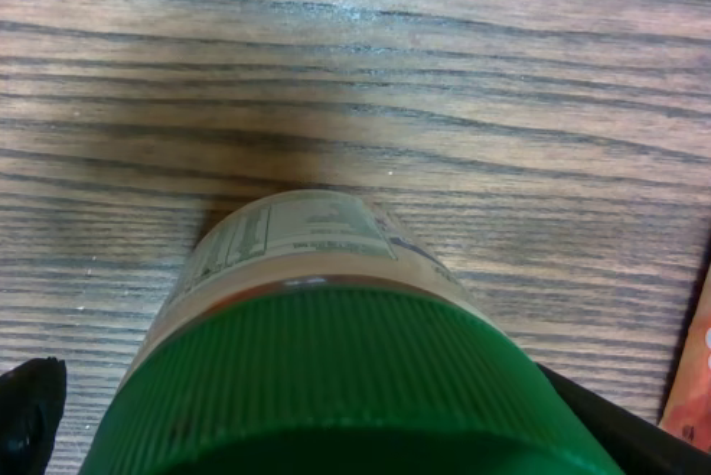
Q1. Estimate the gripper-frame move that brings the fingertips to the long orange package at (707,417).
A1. Right: 10.7 centimeters / down: 2.5 centimeters / forward: 1.5 centimeters

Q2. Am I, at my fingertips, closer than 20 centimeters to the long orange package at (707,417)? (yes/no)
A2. Yes

